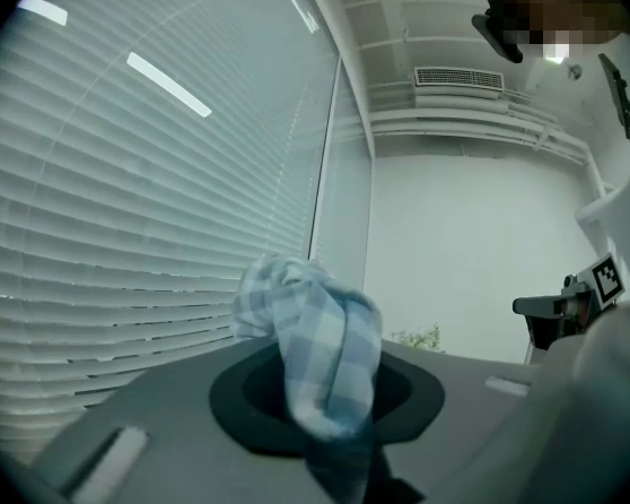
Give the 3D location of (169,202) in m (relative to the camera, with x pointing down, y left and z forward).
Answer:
(-0.066, 0.200, 0.190)

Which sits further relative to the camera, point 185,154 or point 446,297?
point 446,297

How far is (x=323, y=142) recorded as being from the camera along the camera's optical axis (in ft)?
1.918

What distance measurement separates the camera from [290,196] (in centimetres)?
44.6

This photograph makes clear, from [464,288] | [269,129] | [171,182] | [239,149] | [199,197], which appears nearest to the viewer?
[171,182]

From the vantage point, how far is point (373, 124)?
5.497 feet

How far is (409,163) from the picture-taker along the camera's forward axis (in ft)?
6.030

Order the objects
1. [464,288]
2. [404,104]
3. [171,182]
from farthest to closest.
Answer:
[404,104]
[464,288]
[171,182]

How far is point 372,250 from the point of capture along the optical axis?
5.689 ft

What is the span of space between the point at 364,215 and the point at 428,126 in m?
1.387

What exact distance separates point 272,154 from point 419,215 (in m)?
1.799

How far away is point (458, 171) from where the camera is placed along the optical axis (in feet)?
5.114

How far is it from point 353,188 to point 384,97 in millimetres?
1797

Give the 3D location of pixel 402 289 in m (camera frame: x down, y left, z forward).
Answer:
(0.383, -0.872, 1.563)

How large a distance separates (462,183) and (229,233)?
237.5cm

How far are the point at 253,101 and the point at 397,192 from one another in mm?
1913

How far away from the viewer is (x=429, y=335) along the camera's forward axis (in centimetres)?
42.6

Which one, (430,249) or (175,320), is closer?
(175,320)

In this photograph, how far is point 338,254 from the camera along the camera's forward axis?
827 millimetres

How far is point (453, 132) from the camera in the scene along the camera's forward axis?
135.9 cm

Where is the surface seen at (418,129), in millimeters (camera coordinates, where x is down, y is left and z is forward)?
(-1408, -1173, 1498)

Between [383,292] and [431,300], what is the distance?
0.500 metres

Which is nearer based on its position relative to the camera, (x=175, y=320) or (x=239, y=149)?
(x=175, y=320)
